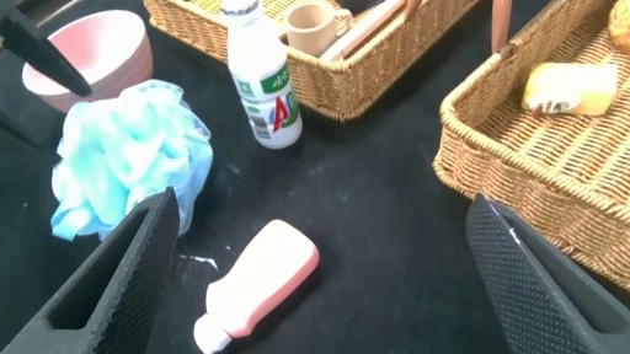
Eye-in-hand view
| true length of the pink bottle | 11.4 centimetres |
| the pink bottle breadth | 4.5 centimetres |
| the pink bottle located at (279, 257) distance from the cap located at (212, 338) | 7.9 centimetres |
